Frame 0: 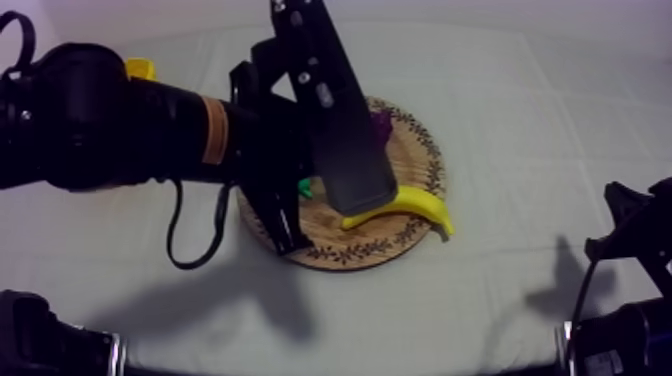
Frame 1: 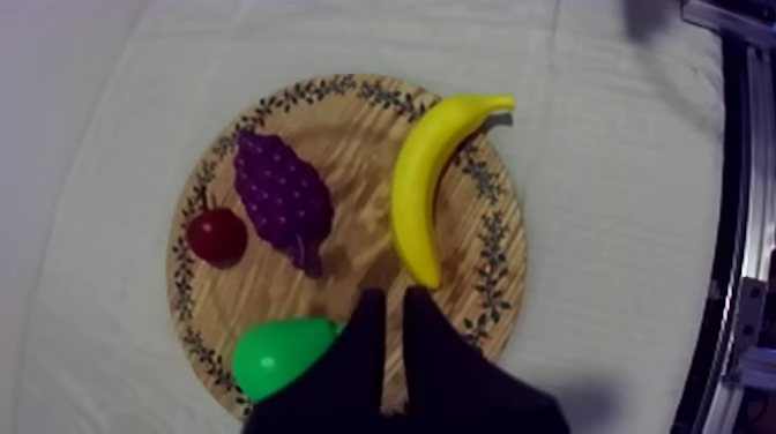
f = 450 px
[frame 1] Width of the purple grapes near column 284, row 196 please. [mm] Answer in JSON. {"estimate_mm": 72}
